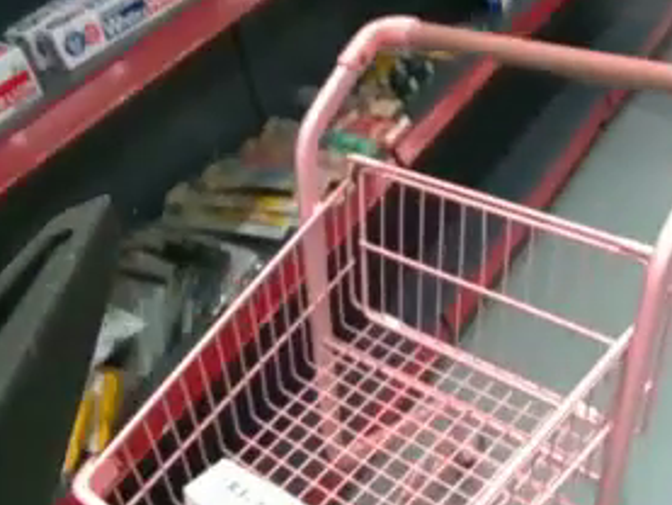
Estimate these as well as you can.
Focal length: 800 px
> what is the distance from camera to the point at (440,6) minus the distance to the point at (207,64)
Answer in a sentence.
Depth difference is 0.44 meters.
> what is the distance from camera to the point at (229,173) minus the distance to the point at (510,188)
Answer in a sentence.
Depth difference is -0.44 meters.
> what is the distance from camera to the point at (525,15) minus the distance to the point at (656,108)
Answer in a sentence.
Depth difference is -0.44 meters.
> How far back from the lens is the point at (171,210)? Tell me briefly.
1.31 meters, roughly.
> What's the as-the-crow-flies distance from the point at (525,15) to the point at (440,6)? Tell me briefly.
Roughly 0.25 meters.
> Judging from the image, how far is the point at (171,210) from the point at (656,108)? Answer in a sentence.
It's about 1.38 meters.
